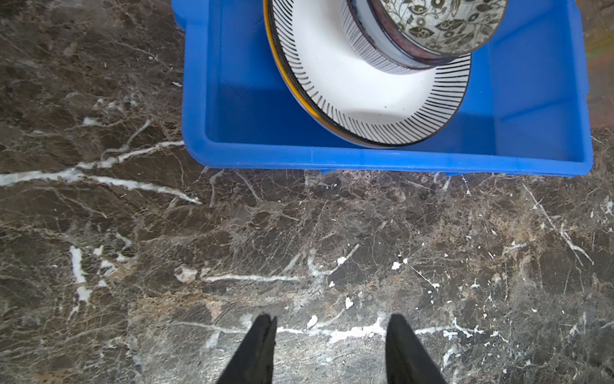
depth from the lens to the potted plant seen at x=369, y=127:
Not visible
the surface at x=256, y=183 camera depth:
10.3 inches
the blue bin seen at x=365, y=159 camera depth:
7.2 inches
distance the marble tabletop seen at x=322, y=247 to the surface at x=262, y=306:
2.8 inches
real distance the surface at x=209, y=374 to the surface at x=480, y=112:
15.3 inches
